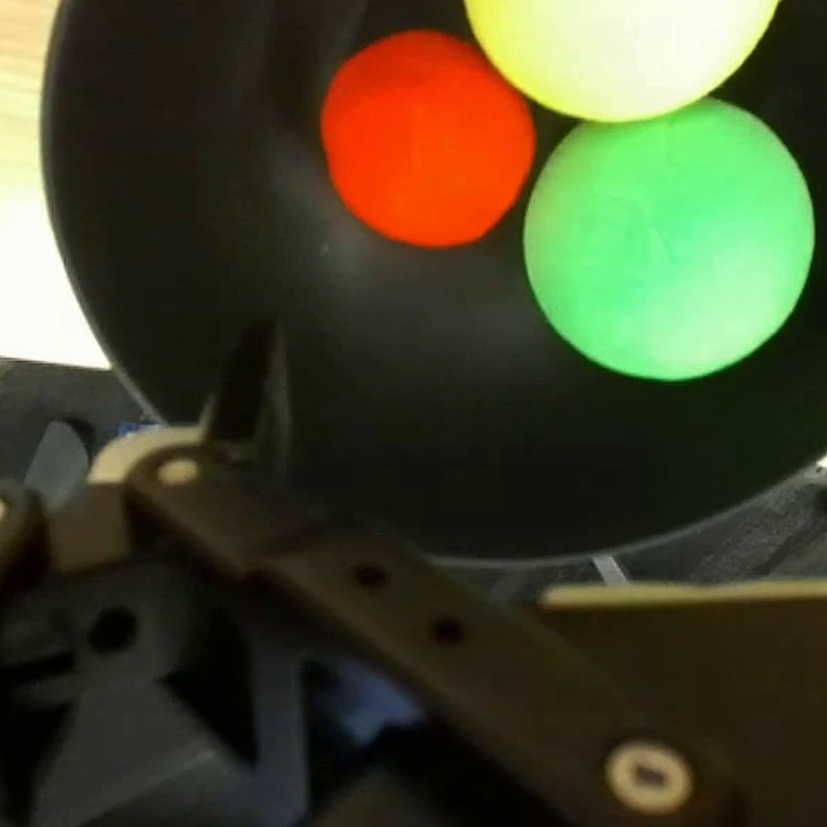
> What does the green ball at (667, 239) measure across?
56 millimeters.
> What's the distance from my viewpoint to the green ball at (667, 239)?
192 millimeters.
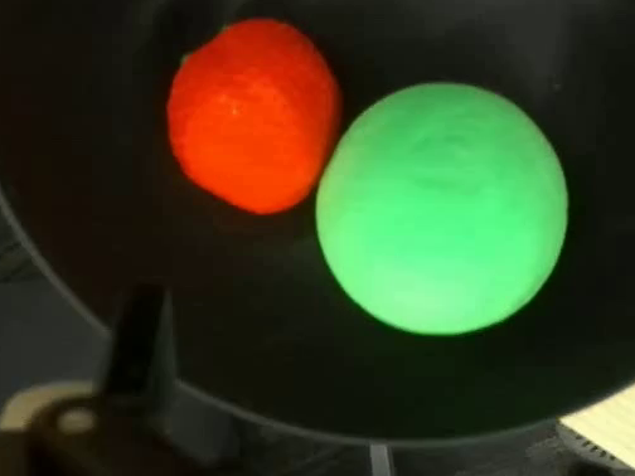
> What's the distance from my viewpoint to the green ball at (441, 199)?
188 millimeters.
